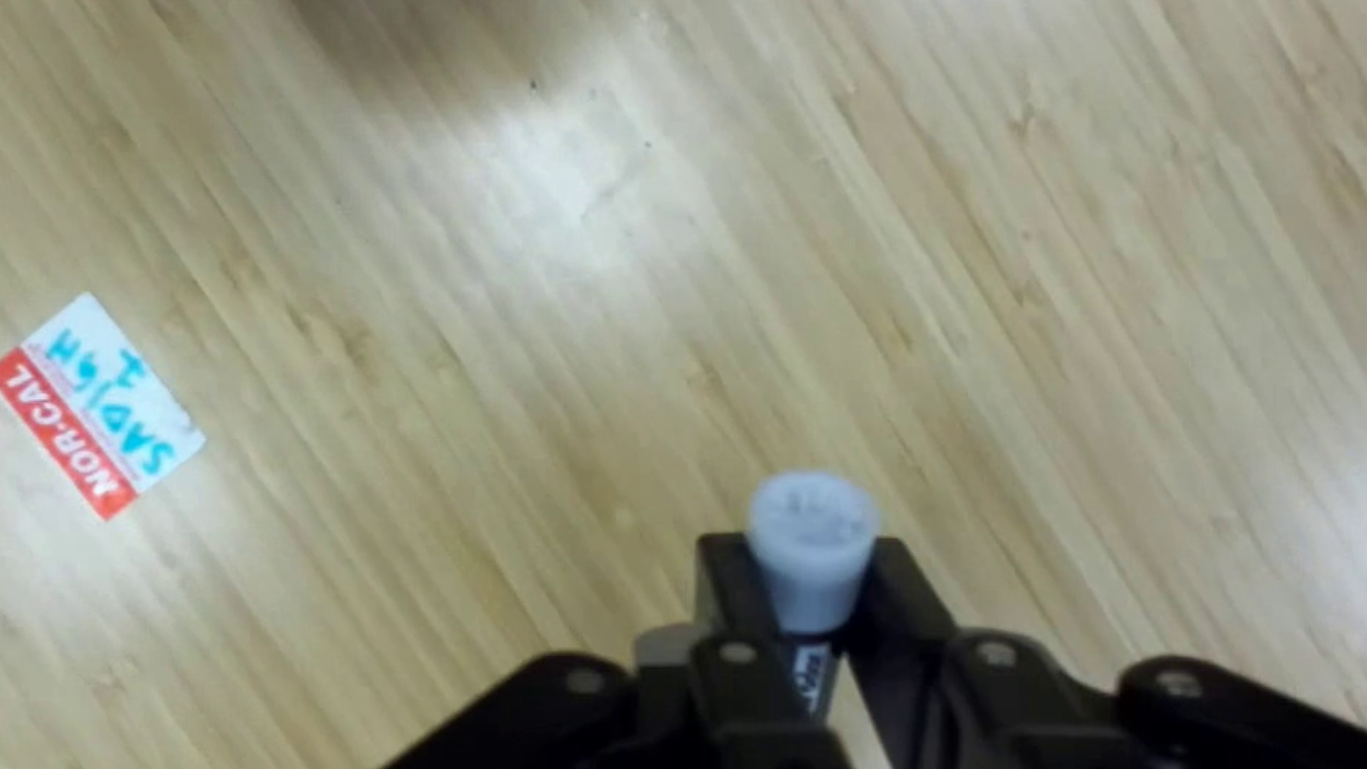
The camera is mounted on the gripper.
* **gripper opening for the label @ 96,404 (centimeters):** 5.1
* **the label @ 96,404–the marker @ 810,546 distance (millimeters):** 217
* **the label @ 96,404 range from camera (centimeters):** 29.0
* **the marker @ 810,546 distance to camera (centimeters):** 15.7
